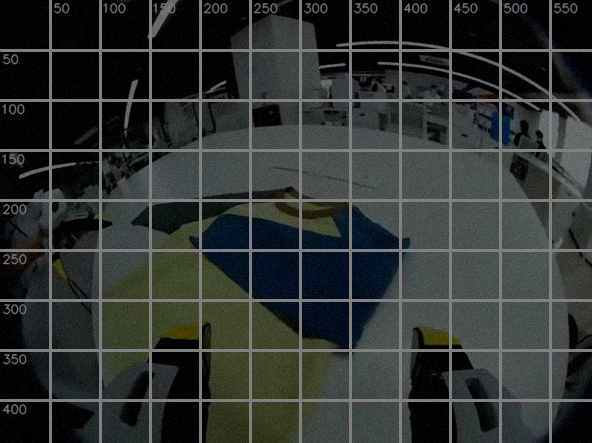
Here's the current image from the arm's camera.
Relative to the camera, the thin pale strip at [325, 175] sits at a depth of 41.5 cm.
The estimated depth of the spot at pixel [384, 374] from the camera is 12.5 cm.
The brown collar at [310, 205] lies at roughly 32.4 cm from the camera.
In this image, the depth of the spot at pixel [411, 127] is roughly 162.7 cm.
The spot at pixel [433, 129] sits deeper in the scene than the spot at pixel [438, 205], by 127.3 cm.
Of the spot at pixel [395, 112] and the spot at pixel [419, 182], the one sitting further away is the spot at pixel [395, 112].
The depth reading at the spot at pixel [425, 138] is 159.7 cm.
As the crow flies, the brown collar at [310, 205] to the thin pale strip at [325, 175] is 12.8 cm.
